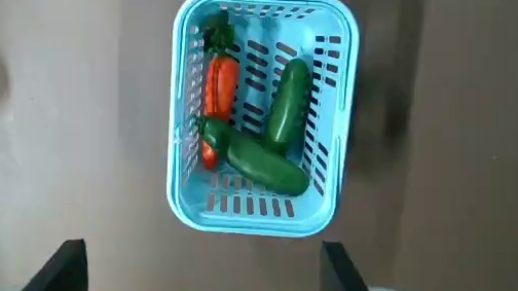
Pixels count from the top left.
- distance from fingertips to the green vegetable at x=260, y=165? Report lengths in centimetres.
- The distance from the fingertips to the green vegetable at x=260, y=165 is 37.5 centimeters.
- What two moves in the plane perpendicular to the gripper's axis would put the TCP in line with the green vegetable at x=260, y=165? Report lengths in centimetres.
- To center the green vegetable at x=260, y=165 on the tool axis, the gripper moves 4.9 centimeters to the right and 6.6 centimeters down.
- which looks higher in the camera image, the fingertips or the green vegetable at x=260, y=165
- The green vegetable at x=260, y=165 is higher in the camera image.
